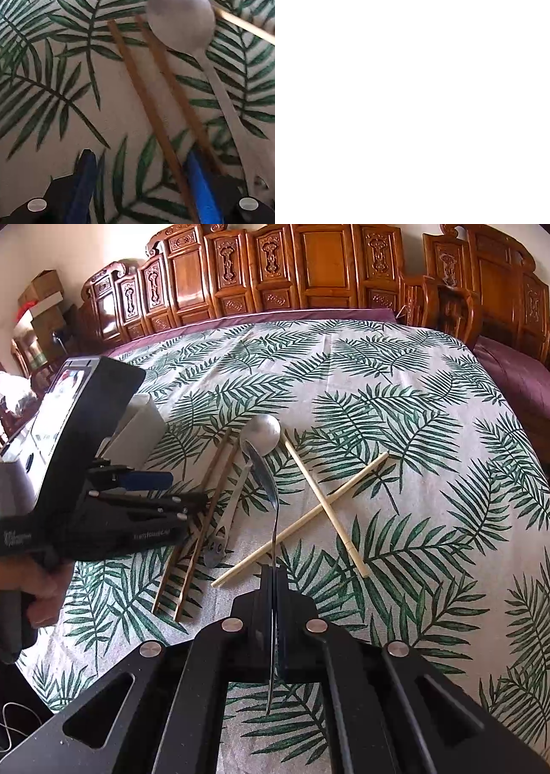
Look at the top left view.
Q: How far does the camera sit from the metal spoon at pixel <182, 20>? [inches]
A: 5.9
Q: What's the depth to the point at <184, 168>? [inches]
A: 5.1
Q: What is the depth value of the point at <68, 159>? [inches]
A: 5.3
